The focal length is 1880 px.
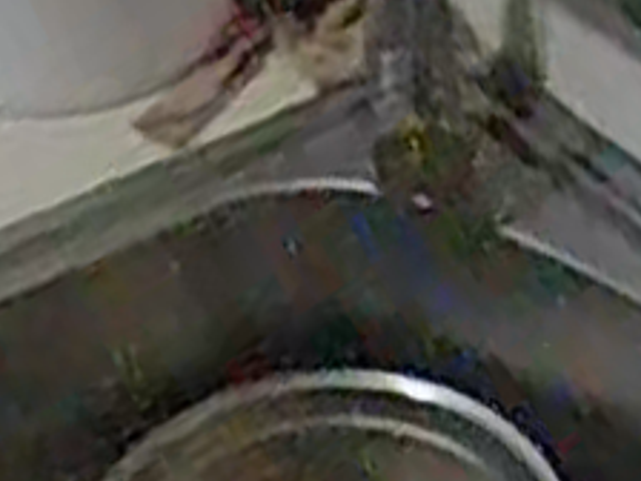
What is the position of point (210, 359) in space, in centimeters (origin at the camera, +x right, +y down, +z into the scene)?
(-5.3, 5.7, 91.0)

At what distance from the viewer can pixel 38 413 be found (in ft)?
2.929

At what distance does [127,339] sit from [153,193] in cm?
7.0

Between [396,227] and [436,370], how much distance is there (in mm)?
79

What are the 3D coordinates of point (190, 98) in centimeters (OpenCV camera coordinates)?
(-6.6, -7.2, 97.7)

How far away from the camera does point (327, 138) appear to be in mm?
889

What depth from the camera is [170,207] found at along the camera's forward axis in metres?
0.893

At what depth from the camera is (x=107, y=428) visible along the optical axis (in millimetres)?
908

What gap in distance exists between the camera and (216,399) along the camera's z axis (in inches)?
36.09

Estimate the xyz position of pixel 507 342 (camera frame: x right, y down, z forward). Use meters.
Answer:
(0.092, 0.050, 0.924)

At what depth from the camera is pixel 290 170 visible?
2.956 ft

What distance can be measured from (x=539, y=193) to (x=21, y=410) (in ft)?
0.871

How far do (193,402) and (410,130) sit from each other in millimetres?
170

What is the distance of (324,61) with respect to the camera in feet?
3.183

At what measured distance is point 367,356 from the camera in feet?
3.026

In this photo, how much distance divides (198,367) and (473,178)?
0.527ft

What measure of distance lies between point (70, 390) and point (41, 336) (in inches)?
1.20

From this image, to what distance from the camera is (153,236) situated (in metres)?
0.894
